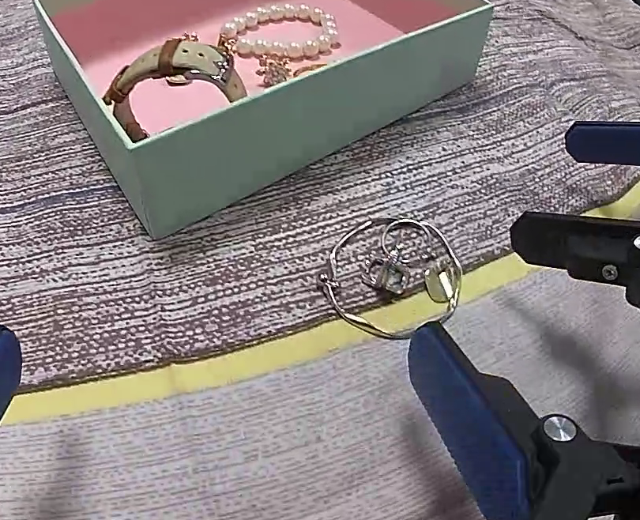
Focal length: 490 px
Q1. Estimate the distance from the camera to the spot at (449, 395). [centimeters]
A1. About 10.4 cm.

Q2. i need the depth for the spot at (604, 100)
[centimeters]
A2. About 25.3 cm.

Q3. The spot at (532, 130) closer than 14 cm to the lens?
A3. No.

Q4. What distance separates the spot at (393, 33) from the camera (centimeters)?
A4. About 27.4 cm.

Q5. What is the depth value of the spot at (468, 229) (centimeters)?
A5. About 19.3 cm.

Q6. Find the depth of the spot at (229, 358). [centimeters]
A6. About 15.2 cm.

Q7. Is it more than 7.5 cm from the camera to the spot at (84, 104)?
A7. Yes.

